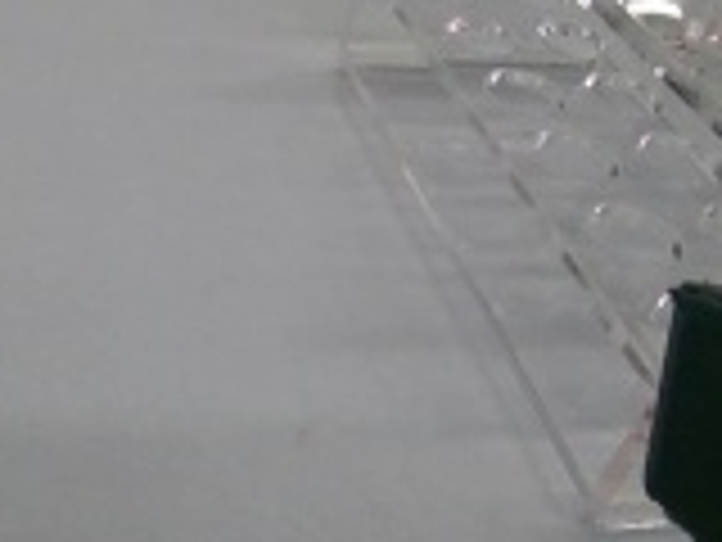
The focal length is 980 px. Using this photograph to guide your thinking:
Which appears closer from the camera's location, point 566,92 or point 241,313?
point 241,313

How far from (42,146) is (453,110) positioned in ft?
0.372

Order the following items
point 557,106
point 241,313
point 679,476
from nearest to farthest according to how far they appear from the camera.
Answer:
point 679,476, point 241,313, point 557,106

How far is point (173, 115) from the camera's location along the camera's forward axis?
0.245m

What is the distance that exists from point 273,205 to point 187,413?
68 millimetres

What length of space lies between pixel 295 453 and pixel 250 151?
0.094 m

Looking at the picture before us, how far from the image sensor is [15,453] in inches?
6.15

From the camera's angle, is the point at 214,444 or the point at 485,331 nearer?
the point at 214,444

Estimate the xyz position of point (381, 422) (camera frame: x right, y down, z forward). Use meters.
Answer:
(0.003, 0.028, 0.184)

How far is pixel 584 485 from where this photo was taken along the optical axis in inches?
7.19

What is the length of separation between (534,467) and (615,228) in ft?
0.278

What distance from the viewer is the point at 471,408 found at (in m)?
0.193

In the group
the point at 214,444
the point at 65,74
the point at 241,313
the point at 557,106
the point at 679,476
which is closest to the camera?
the point at 679,476

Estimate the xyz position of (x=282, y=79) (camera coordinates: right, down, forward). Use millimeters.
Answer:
(-23, -52, 271)

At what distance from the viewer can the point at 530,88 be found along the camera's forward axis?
0.947ft

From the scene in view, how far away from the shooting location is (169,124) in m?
0.243

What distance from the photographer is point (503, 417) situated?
193 mm

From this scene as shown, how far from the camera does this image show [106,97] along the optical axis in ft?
0.802

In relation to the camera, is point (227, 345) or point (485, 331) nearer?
point (227, 345)

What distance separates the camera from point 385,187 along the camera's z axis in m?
0.243

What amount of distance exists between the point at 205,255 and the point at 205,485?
0.060 metres

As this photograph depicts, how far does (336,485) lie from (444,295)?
60 mm

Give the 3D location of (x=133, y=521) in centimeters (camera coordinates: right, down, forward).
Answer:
(-3.7, 4.0, 15.3)
